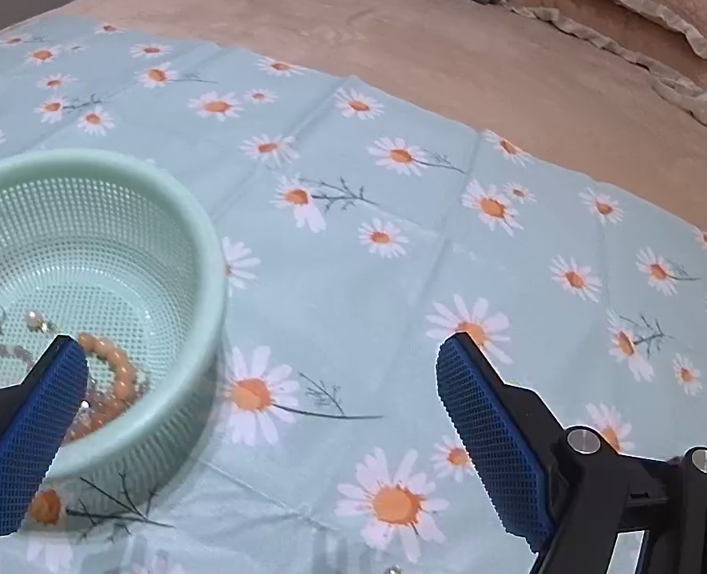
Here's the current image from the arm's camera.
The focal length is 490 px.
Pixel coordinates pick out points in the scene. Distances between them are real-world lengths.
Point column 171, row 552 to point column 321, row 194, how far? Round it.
11 in

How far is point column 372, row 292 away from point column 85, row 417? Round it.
8 in

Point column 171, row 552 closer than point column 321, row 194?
Yes

